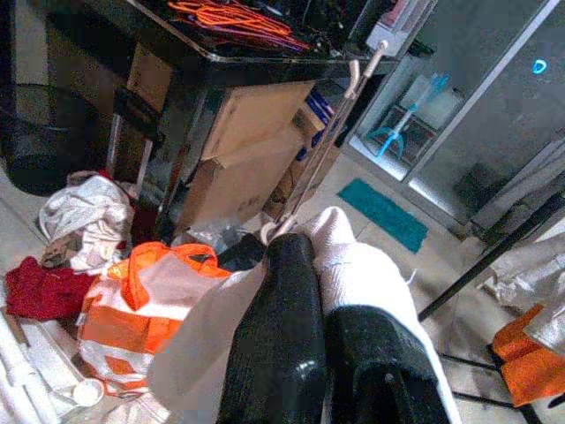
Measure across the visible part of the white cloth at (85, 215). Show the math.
True size ≈ 21.9 cm
Edge pixels: (61, 189), (115, 249)
Apparent size = √((115 − 61)² + (249 − 189)²) = 81 px
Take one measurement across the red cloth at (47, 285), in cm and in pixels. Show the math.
True size ≈ 13.0 cm
Edge pixels: (38, 318), (53, 268)
Apparent size = √((53 − 38)² + (318 − 268)²) = 52 px
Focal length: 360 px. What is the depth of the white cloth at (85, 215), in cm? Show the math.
Depth = focal length × true size ÷ apparent size = 360 × 21.9 ÷ 81 = 97.3 cm
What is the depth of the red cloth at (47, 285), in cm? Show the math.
Depth = focal length × true size ÷ apparent size = 360 × 13.0 ÷ 52 = 90.0 cm
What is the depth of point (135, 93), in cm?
90.0
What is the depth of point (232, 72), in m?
0.720
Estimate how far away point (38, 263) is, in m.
0.936
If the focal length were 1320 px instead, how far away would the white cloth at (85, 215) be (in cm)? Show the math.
Depth = focal length × true size ÷ apparent size = 1320 × 21.9 ÷ 81 = 356.9 cm
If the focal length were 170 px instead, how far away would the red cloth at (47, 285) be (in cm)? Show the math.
Depth = focal length × true size ÷ apparent size = 170 × 13.0 ÷ 52 = 42.5 cm
